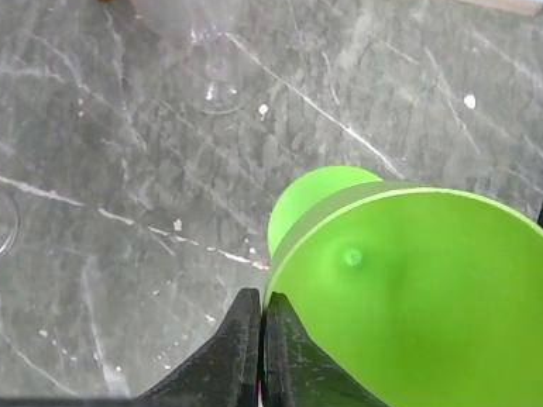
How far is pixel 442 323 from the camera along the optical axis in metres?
0.185

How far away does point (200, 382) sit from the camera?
0.280 feet

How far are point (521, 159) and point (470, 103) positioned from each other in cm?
5.8

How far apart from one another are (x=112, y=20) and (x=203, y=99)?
0.105 meters

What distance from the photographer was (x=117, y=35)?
0.456 metres

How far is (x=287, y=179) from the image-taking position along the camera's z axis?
42.3 cm

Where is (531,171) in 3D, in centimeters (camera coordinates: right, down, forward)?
(19.5, -2.4, 41.6)

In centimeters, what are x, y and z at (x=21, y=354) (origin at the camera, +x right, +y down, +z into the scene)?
(-18.7, 11.3, 40.4)

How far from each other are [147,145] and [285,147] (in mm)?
108

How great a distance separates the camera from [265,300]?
13.4 centimetres

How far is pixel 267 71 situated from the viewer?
44.3cm

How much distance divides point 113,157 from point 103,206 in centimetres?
4.0

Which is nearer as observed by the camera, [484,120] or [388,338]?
[388,338]

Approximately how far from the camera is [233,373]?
0.089 m

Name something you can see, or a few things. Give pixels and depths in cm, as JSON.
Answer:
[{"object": "green bowl", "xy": [442, 318], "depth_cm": 18.6}]

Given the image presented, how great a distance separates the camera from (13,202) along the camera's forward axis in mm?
429

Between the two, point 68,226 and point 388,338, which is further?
point 68,226

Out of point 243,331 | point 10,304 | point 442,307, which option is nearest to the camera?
point 243,331
